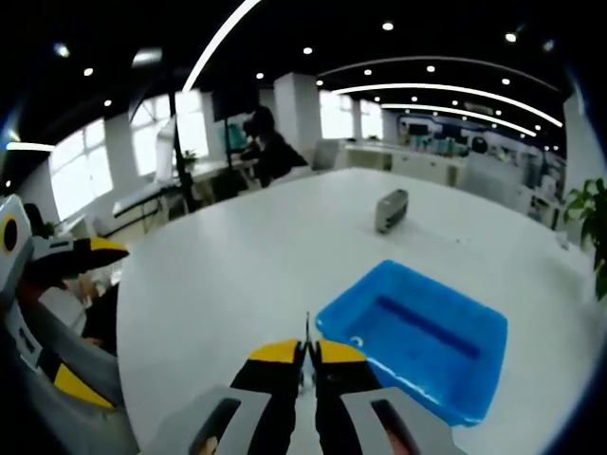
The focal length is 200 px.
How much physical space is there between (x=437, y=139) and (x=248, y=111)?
4444 mm

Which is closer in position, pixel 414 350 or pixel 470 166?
pixel 414 350

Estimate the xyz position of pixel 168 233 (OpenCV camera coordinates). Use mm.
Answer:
(-400, -22, 484)

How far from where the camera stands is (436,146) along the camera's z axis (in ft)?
11.946

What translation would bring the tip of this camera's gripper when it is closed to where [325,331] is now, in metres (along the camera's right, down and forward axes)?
(0.011, 0.010, 0.024)

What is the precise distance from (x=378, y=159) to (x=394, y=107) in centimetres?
316.0

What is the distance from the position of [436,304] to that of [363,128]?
6.008 meters

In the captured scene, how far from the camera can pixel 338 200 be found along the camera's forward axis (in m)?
0.585

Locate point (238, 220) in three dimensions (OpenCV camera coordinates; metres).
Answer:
(-0.180, -0.056, 0.510)

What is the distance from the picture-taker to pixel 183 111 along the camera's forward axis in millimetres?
2805

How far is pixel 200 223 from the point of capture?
0.524 metres

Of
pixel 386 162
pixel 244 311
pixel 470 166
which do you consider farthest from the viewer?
pixel 386 162

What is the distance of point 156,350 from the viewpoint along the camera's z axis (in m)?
0.173

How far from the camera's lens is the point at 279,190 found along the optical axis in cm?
74.2

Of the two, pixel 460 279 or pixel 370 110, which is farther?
pixel 370 110

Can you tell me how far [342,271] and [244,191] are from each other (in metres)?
2.131

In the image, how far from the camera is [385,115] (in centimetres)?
476.4

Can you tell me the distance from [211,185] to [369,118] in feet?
15.895

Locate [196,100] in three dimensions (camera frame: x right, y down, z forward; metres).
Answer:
(-2.216, -2.862, 2.862)

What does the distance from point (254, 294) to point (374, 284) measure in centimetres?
16.0

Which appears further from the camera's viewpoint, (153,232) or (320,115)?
(320,115)

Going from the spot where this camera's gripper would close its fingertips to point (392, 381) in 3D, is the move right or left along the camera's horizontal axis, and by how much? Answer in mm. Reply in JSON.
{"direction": "right", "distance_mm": 61}

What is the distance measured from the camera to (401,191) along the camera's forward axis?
1.359 ft

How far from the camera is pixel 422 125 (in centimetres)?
351.4

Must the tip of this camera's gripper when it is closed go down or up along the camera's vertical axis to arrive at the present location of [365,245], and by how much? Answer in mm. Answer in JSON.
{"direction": "up", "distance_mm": 55}

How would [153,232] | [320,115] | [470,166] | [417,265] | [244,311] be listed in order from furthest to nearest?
[320,115]
[470,166]
[153,232]
[417,265]
[244,311]

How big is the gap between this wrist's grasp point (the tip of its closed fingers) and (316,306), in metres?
0.119
